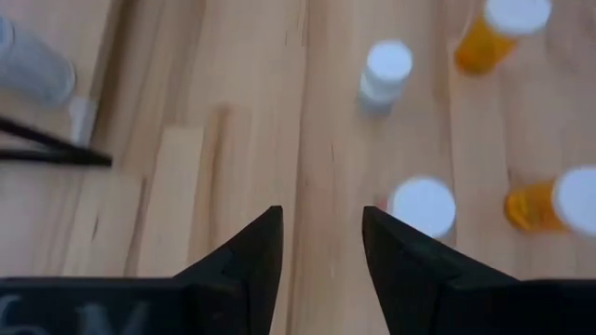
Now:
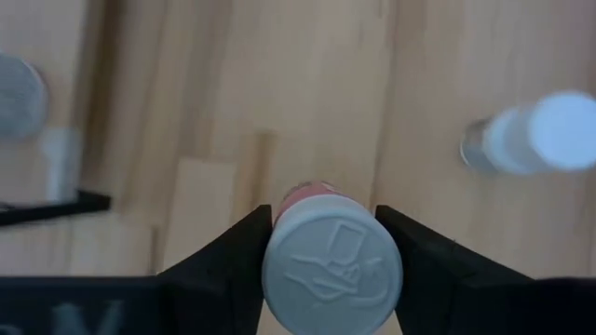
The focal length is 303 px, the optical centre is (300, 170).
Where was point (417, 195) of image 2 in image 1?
[331, 135]
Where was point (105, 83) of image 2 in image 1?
[112, 82]
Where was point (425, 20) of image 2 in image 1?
[326, 28]
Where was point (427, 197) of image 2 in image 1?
[338, 136]
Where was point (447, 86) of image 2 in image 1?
[344, 65]
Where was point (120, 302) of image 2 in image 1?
on the gripper
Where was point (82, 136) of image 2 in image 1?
[96, 106]
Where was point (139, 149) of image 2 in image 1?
[134, 123]
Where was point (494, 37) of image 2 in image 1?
[371, 34]
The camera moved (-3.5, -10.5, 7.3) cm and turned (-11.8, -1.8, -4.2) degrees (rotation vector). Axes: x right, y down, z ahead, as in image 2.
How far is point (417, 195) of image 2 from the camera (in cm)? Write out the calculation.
Same point in image 1: (331, 135)
Lens distortion: small
With the camera's turn undone = (331, 135) rotated by (11.8, 1.8, 4.2) degrees = (347, 72)
Shift in y = 72 − 195 = -123 px
Pixels from centre = 72 − 170 = -98 px
Depth = (focal length × move down − pixels from centre × move ahead) ÷ shift = (303 × (-10.5) − (-98) × 7.3) ÷ (-123) = (-3181.5 − (-715.4)) ÷ (-123) = -2466.1 ÷ (-123) = 20.0 cm
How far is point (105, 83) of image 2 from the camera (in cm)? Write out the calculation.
Same point in image 1: (112, 82)
Lens distortion: small
With the camera's turn undone = (112, 82) rotated by (11.8, 1.8, 4.2) degrees = (118, -3)
Shift in y = -3 − 83 = -86 px
Pixels from centre = -3 − 170 = -173 px
Depth = (focal length × move down − pixels from centre × move ahead) ÷ shift = (303 × (-10.5) − (-173) × 7.3) ÷ (-86) = (-3181.5 − (-1262.9)) ÷ (-86) = -1918.6 ÷ (-86) = 22.3 cm
